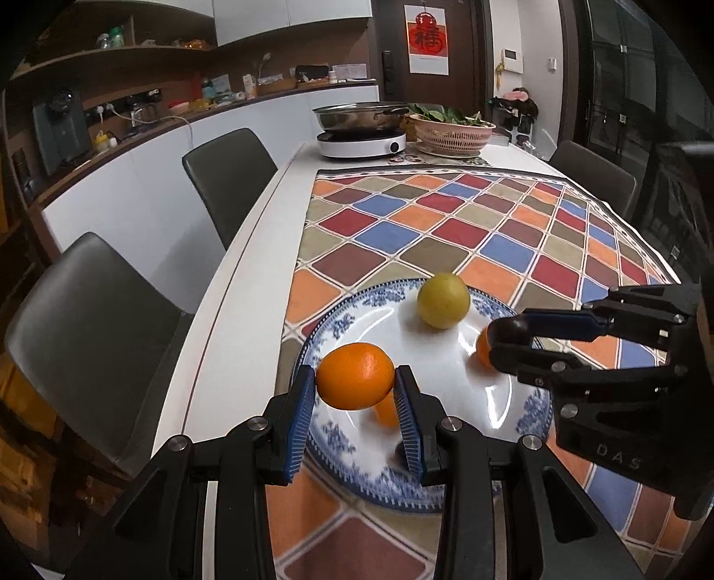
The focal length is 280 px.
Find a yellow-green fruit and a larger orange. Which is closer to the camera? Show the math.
Yellow-green fruit: at (445, 299), depth ≈ 21.7 cm
Larger orange: at (355, 375), depth ≈ 10.8 cm
Depths: 10.8 < 21.7
Closer: larger orange
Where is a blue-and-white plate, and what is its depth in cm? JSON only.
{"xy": [353, 448], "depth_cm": 17.1}
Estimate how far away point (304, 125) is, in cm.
151.9
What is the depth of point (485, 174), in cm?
54.6
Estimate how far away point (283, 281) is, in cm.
31.7
